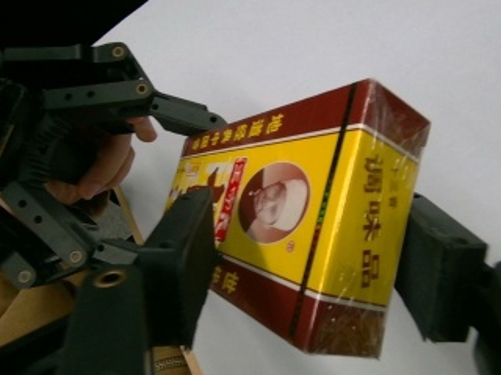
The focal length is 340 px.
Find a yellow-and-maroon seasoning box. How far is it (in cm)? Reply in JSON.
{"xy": [307, 167], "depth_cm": 8.5}
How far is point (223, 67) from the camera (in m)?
0.361
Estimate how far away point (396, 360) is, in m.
0.203
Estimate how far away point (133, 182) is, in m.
0.335
